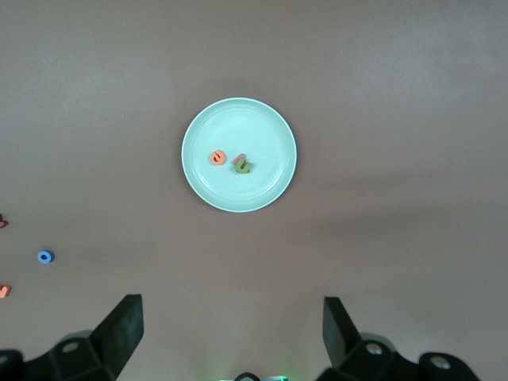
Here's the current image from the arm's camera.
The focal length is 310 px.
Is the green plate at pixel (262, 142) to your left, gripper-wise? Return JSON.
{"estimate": false}

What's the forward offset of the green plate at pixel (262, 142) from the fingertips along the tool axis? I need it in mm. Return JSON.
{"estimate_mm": 394}

